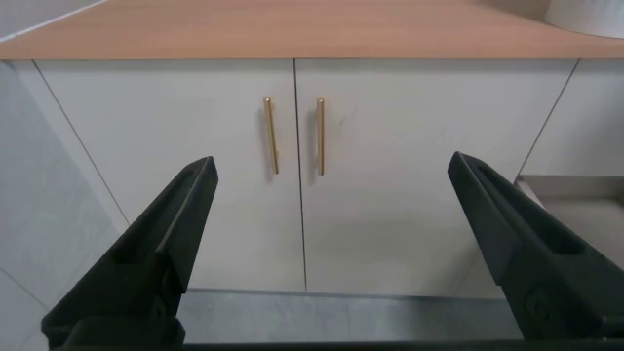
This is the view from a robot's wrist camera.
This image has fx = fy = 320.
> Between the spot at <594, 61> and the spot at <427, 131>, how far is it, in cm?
approx. 22.9 centimeters
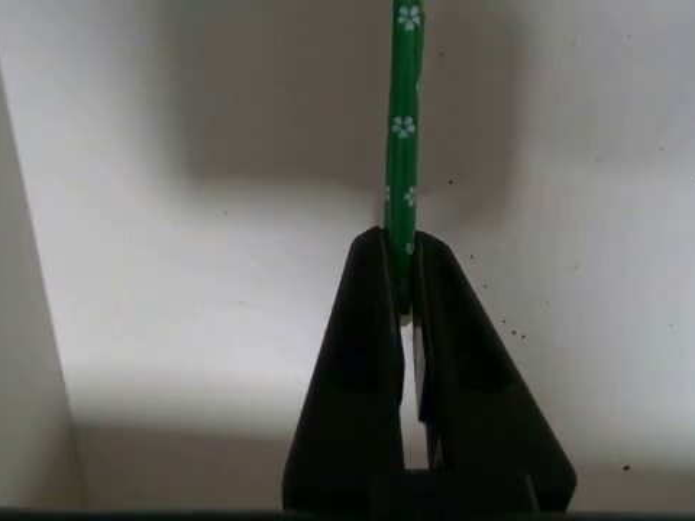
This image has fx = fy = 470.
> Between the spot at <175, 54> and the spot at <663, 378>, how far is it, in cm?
approx. 19.1 centimeters
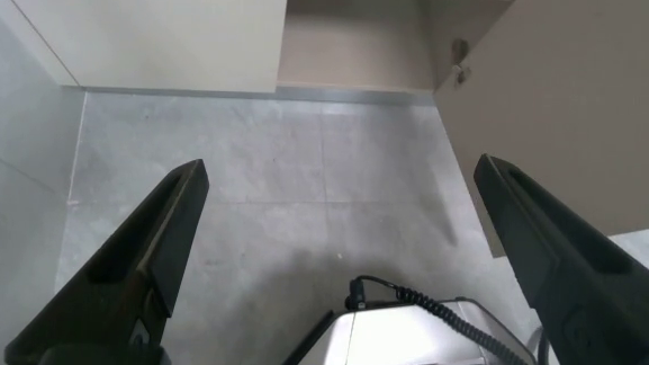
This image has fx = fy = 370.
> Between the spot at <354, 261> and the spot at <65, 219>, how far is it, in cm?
approx. 59.0 centimeters
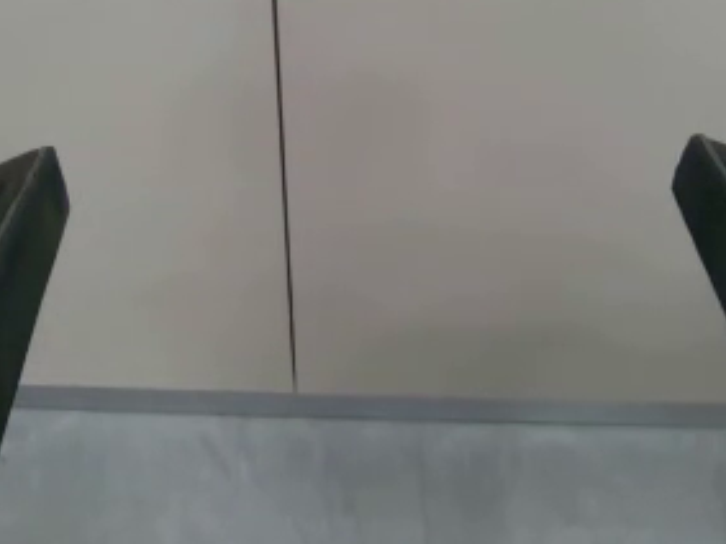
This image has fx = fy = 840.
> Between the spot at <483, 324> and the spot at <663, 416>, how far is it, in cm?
approx. 26.4 centimeters
